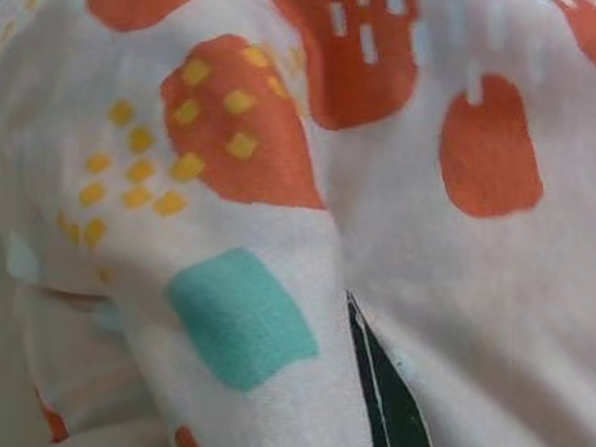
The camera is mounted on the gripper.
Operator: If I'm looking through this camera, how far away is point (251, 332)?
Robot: Roughly 6.6 cm from the viewpoint.
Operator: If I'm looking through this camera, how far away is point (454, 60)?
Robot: Roughly 10.4 cm from the viewpoint.
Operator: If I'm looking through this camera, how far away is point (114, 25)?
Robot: Roughly 10.1 cm from the viewpoint.
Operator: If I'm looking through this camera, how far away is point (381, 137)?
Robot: Roughly 10.7 cm from the viewpoint.
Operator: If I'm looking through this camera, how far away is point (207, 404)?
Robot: Roughly 6.4 cm from the viewpoint.
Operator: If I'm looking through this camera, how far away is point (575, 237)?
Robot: Roughly 10.2 cm from the viewpoint.
